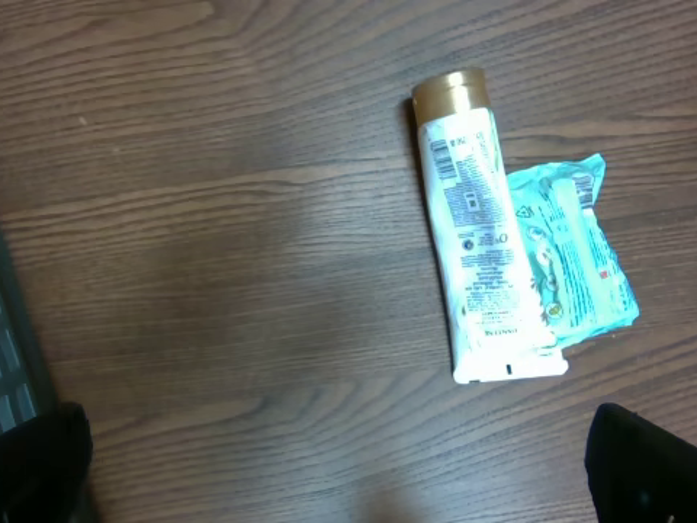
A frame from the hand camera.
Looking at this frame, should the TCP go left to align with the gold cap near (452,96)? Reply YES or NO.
NO
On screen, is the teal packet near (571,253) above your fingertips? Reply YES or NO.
YES.
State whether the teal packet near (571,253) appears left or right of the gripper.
Confirmed: right.
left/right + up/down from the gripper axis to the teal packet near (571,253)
You'd move 16.3 centimeters right and 6.2 centimeters down.
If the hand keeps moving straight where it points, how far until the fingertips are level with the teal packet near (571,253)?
Roughly 21.8 centimeters ahead of the tips.
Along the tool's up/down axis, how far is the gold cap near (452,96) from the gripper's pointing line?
Roughly 3.6 centimeters up.
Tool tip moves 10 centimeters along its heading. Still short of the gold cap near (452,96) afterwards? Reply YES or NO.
YES
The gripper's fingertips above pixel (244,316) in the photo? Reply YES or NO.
NO.
